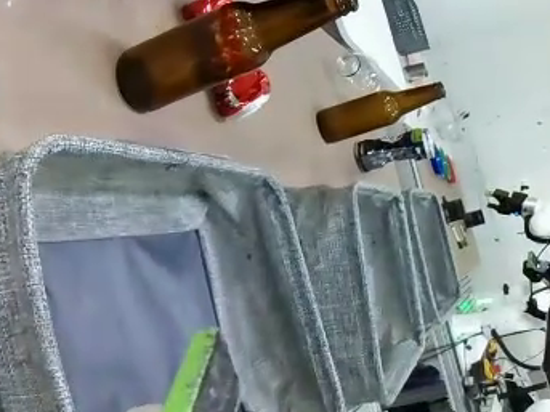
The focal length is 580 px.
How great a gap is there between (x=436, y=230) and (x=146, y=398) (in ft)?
2.854

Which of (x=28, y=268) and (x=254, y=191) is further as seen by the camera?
(x=254, y=191)

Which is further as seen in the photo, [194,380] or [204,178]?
[204,178]

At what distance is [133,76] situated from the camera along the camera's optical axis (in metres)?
0.434

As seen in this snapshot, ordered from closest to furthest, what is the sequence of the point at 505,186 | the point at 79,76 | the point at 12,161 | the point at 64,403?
the point at 64,403
the point at 12,161
the point at 79,76
the point at 505,186

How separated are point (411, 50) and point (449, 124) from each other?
84.5 cm

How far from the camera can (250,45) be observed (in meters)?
0.421

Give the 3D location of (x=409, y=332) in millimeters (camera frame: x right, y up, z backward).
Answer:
(183, -178, -780)

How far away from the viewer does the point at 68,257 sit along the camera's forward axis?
13.42 inches

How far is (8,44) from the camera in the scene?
13.36 inches

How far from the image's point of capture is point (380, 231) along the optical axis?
80.1 cm

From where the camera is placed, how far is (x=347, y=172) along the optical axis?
92.2 cm

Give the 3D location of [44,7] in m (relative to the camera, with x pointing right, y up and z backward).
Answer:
(-0.168, 0.136, -0.375)

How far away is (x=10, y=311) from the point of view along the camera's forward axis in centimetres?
22.5

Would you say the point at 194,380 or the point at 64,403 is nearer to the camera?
the point at 194,380

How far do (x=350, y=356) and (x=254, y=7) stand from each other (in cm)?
31.7

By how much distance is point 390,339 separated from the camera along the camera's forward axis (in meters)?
0.781

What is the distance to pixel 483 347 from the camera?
6.980 feet

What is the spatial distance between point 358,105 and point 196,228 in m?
0.437

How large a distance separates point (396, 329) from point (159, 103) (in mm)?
494

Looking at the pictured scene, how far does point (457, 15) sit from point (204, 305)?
3566 mm

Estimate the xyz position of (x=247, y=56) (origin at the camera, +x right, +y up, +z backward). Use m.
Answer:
(-0.022, 0.111, -0.425)

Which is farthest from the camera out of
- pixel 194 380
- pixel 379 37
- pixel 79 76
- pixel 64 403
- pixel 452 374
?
pixel 452 374
